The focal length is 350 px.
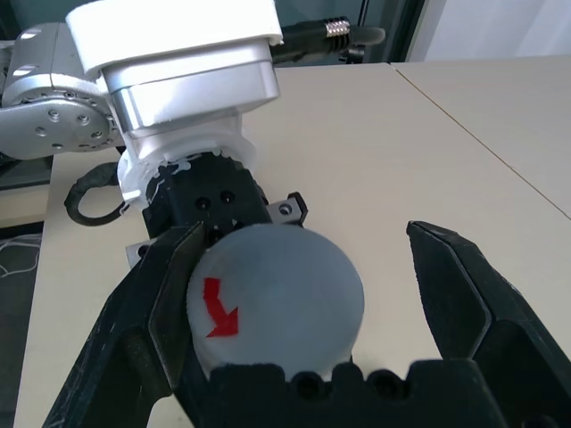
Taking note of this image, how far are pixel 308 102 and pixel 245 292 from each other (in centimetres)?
56.0

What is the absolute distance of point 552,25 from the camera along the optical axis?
1365mm

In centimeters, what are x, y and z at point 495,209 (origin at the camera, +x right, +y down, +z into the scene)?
(27.3, -0.4, 44.5)

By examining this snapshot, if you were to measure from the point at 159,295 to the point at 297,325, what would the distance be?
3.7cm

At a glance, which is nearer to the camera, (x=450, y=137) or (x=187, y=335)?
(x=187, y=335)

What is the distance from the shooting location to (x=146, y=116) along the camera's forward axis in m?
0.10

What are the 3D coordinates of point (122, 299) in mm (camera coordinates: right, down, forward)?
(-38, 20, 83)

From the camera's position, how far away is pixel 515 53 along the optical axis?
1465mm

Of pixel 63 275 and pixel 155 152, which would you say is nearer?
pixel 155 152

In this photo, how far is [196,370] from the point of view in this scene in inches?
5.07

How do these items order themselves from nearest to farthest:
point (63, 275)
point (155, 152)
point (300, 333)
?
point (300, 333), point (155, 152), point (63, 275)

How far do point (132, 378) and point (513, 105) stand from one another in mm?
813

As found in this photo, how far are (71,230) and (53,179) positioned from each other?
0.10 metres

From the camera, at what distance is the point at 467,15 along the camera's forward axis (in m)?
1.38

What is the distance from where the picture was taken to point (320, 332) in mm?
95

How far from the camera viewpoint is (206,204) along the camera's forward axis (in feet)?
0.47

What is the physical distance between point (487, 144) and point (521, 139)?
7.5 cm

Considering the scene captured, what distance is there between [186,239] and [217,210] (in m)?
0.04

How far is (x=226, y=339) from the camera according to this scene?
93 mm

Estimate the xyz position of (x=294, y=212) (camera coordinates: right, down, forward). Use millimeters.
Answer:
(7, 0, 175)

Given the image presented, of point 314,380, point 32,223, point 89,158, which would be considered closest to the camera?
point 314,380

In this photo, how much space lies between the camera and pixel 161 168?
146 mm

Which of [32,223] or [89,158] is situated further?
[32,223]
